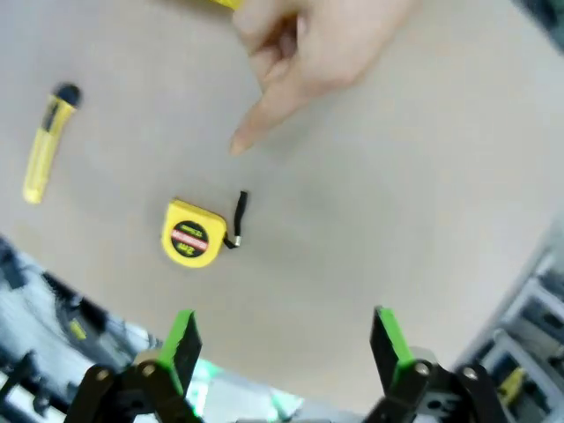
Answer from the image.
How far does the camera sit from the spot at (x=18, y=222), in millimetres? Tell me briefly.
The z-distance from the camera to the spot at (x=18, y=222) is 310 mm.

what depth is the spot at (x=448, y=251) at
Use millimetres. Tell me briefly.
The spot at (x=448, y=251) is at a depth of 334 mm.

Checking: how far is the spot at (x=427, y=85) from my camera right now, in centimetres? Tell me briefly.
From where the picture was taken, the spot at (x=427, y=85) is about 28.2 cm away.

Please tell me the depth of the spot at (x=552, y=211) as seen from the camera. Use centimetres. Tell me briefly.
The camera is separated from the spot at (x=552, y=211) by 32.6 cm.

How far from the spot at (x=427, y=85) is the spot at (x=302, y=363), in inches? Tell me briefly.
Between the spot at (x=302, y=363) and the spot at (x=427, y=85), the distance is 13.8 in.

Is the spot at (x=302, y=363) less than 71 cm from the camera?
Yes.

